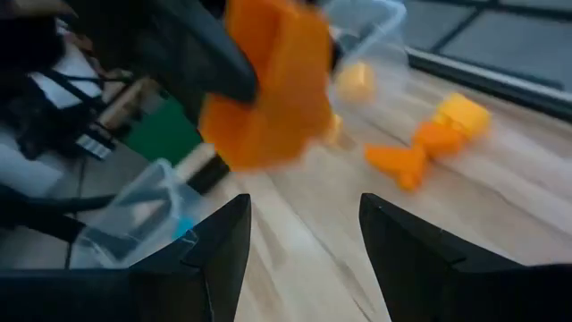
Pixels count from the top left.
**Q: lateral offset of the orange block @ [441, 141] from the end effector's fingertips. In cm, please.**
Right by 21.5cm.

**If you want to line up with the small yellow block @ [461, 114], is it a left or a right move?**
Right.

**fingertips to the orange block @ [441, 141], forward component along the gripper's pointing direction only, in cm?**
30.3cm.

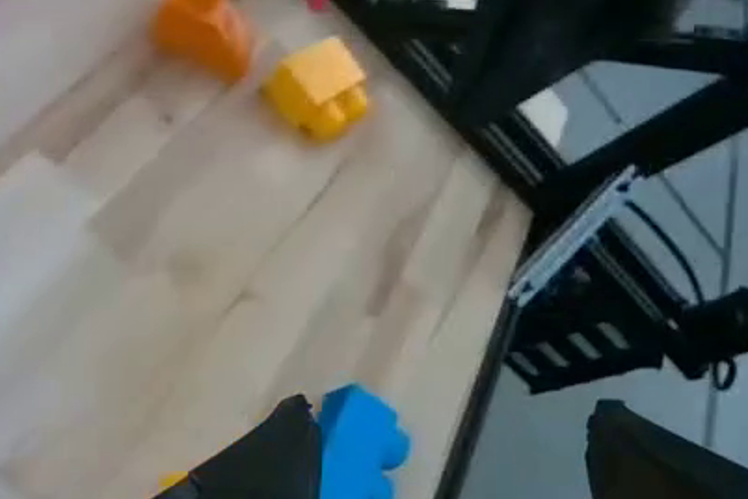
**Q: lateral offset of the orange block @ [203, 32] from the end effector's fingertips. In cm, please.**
Left by 13.4cm.

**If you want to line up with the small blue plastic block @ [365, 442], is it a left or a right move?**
Left.

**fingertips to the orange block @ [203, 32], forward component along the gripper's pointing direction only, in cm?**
31.3cm.

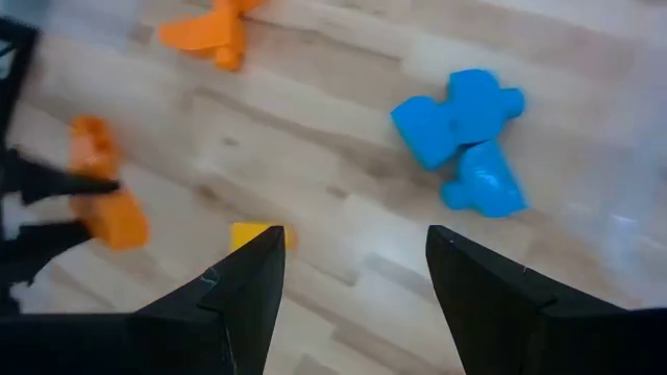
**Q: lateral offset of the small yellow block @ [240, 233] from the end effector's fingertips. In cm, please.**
Left by 10.6cm.

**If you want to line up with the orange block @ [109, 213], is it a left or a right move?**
Left.

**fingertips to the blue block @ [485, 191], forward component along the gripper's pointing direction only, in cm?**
17.0cm.

